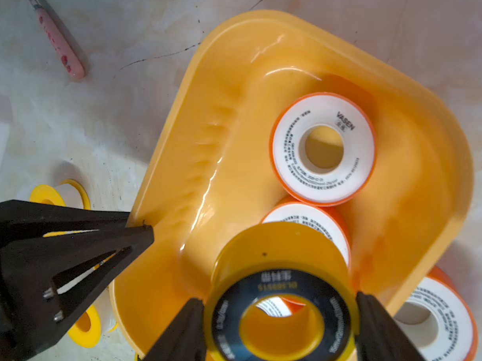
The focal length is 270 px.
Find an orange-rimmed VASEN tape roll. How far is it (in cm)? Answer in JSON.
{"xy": [324, 135], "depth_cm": 20.0}
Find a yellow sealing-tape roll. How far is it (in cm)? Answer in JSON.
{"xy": [279, 259], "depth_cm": 8.1}
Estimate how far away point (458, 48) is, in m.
0.17
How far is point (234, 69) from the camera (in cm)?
18.9
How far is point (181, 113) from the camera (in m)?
0.17
